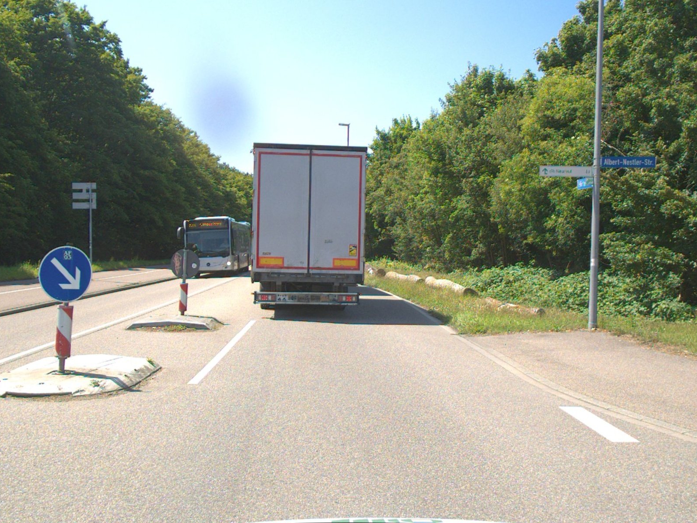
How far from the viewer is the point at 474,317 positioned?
14.1 m

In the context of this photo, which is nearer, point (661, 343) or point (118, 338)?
point (661, 343)

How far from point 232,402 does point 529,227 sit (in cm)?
2515

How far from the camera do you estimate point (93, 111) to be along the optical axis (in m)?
50.3

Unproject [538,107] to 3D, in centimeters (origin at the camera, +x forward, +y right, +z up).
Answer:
(2461, 664, 514)

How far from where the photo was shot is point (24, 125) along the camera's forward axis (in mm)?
43604

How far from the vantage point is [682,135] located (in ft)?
51.6

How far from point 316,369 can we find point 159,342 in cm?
363

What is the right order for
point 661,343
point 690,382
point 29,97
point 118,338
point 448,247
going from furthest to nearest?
point 29,97 → point 448,247 → point 118,338 → point 661,343 → point 690,382

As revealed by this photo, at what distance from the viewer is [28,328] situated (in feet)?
46.1

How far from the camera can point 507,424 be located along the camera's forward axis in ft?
21.6

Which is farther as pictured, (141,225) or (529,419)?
(141,225)

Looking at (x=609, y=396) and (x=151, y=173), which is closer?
(x=609, y=396)

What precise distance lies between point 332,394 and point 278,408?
2.85ft

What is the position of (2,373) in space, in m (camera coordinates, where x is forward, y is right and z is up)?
(8.65, -4.25, -1.31)

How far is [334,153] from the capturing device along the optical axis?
15.3 metres

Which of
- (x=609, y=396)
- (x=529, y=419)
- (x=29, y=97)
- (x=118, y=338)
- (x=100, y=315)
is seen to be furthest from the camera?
(x=29, y=97)

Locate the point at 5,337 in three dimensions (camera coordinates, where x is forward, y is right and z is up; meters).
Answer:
(12.51, -6.11, -1.30)

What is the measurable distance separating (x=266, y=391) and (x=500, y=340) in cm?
599

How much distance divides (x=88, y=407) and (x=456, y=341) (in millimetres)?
7053

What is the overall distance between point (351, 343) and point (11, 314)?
9.89 metres

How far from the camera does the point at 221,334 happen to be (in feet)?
42.2

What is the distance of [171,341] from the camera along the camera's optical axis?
11799mm
